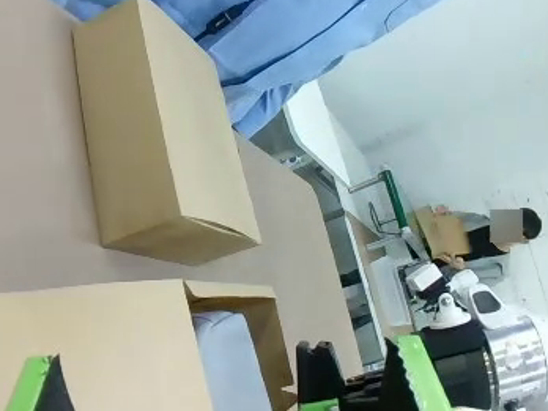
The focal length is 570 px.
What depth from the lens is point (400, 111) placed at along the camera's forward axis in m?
3.294

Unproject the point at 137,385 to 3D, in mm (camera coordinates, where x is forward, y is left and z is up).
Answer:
(353, 87, -118)

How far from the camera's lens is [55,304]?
32.5cm

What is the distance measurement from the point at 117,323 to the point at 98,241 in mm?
145

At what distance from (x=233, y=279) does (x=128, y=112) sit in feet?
0.972

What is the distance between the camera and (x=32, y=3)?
0.498m

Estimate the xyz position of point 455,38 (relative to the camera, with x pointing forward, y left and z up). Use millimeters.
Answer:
(2866, -983, 881)

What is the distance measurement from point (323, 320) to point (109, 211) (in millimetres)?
630

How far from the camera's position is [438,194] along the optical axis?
11.538 ft

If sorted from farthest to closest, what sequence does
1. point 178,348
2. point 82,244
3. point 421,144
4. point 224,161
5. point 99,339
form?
point 421,144, point 224,161, point 82,244, point 178,348, point 99,339

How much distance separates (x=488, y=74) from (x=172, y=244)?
3.098 m

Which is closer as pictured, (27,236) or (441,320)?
(27,236)

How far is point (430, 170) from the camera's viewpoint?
3553 mm

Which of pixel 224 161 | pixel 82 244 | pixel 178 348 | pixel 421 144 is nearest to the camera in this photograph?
pixel 178 348

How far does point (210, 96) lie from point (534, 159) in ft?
10.617

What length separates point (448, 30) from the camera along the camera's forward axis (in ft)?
9.145

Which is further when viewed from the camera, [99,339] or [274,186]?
[274,186]

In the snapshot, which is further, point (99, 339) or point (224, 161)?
point (224, 161)

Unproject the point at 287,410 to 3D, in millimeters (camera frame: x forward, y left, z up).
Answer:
(573, -17, -214)

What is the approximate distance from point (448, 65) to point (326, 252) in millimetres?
2225

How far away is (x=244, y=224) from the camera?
58.0cm

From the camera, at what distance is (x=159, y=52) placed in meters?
0.520

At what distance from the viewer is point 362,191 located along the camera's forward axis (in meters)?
2.400
